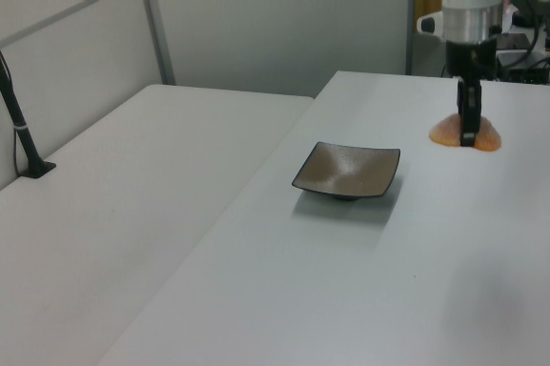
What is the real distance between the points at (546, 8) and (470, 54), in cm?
14.7
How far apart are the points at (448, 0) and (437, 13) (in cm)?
3.8
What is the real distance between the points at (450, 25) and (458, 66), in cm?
6.3
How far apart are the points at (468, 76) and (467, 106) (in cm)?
4.6
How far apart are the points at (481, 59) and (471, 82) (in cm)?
3.7
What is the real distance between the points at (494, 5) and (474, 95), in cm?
13.1
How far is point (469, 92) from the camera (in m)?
0.900
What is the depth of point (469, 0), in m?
0.827
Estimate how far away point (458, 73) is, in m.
0.896
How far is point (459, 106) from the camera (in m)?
0.934
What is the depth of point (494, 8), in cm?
83.4
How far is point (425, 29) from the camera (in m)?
0.921
